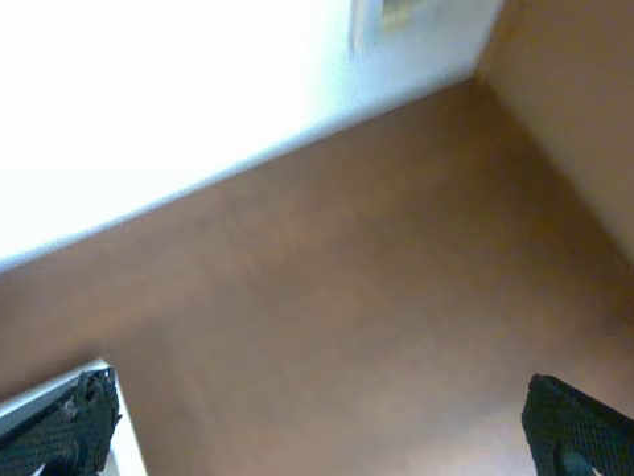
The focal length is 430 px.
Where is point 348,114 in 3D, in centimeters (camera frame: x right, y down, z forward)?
(4.5, -17.7, 61.4)

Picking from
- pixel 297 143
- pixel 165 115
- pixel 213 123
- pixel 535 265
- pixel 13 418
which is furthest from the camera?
pixel 297 143

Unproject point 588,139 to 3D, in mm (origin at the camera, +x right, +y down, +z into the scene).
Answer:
(339, -123, 530)

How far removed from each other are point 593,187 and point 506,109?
0.164 metres

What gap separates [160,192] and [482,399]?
0.467 metres

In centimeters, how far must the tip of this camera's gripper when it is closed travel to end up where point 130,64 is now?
38.1

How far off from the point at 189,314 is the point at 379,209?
10.68 inches

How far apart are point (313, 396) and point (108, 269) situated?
0.963 ft

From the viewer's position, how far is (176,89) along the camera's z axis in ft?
1.402

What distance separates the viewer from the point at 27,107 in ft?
1.206

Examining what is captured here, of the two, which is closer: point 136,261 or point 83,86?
point 83,86

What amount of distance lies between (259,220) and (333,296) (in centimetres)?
13.8

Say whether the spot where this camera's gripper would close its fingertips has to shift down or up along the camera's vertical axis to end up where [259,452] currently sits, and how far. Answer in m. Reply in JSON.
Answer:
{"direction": "down", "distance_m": 0.195}

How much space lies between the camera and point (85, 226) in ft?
1.797

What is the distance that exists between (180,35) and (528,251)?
46.7 cm

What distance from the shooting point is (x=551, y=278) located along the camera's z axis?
0.528m

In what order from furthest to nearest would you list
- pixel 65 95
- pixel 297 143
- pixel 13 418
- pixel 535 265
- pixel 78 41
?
pixel 297 143
pixel 535 265
pixel 65 95
pixel 78 41
pixel 13 418

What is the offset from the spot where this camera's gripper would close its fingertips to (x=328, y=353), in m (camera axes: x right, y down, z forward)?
(0.013, 0.098, 0.399)

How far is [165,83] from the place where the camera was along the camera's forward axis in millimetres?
416

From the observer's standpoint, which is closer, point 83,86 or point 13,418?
point 13,418

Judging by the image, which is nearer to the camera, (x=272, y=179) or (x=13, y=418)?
(x=13, y=418)

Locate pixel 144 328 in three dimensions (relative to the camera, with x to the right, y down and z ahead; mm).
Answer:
(-203, 106, 503)

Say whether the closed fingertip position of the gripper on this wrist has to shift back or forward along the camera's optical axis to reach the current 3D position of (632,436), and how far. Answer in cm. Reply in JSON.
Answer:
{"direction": "back", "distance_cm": 3.0}

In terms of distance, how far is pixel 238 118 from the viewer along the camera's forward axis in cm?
51.2

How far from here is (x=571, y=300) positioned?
518mm

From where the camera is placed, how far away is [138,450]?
17.95 inches

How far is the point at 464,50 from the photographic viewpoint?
617 mm
